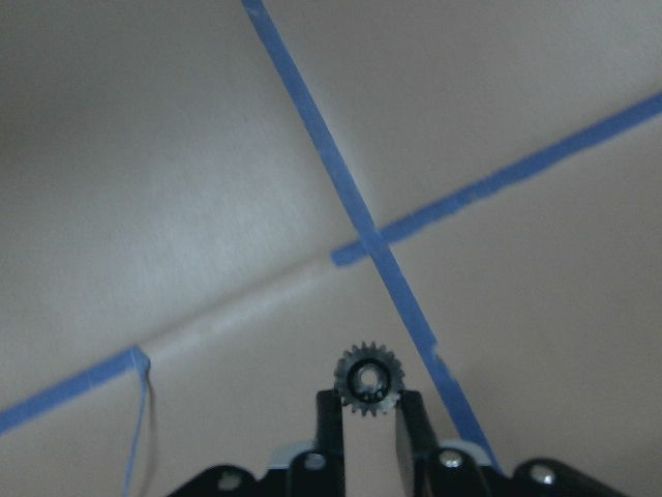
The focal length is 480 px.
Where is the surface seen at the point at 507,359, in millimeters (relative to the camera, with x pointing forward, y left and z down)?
(219, -79, 51)

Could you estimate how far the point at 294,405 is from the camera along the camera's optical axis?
224 millimetres

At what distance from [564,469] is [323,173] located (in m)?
0.17

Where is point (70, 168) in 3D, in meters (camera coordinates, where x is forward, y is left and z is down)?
(0.256, 0.140, -0.043)

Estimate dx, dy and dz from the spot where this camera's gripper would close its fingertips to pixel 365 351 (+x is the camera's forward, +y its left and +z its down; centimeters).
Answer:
(0.9, 0.0, -2.1)

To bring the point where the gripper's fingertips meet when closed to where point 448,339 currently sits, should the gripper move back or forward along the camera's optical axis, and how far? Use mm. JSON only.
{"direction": "forward", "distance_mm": 63}

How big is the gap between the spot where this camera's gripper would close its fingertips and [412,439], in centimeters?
3.6

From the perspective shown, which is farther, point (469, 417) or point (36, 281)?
point (36, 281)

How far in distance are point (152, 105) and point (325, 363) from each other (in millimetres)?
164

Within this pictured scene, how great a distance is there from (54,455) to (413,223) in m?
0.21

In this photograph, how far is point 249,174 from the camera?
0.25 m

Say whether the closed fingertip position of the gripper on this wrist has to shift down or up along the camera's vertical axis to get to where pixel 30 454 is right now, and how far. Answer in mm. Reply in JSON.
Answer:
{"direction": "down", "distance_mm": 42}

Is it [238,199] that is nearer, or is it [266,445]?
[266,445]

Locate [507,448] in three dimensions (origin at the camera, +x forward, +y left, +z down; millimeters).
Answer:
(213, -77, 89)

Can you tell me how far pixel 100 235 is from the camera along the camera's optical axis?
24.8 cm

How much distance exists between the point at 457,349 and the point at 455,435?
0.124 feet

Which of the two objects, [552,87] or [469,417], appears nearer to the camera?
[469,417]

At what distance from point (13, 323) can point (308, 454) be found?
0.666 ft

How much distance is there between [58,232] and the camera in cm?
25.0

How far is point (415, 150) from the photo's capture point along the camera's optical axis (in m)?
0.24

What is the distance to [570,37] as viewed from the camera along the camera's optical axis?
242 mm

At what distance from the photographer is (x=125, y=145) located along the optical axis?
255 mm

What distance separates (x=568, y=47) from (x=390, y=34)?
0.294ft

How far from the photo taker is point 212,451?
0.22 metres

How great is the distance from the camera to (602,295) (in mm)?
220
